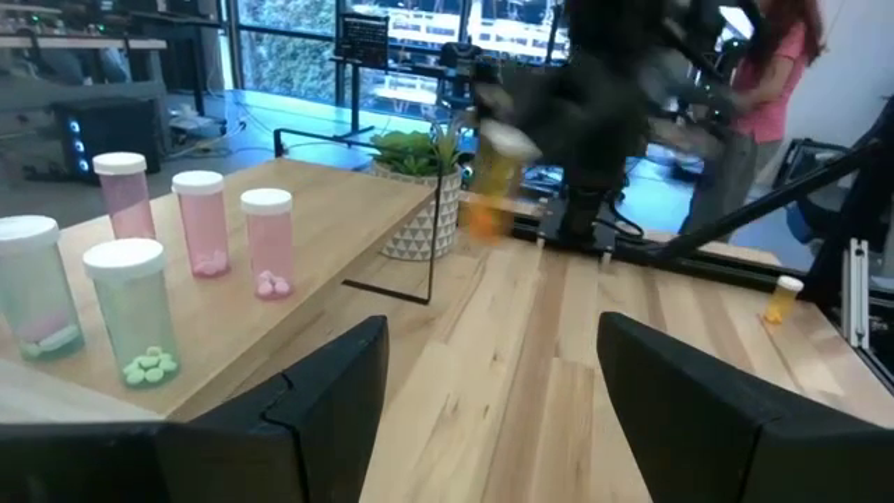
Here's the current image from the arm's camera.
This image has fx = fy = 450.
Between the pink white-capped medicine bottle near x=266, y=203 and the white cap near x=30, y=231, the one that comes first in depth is the white cap.
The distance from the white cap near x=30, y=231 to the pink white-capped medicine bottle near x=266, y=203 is 9.6 cm.
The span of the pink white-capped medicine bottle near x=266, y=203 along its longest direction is 6.5 cm.
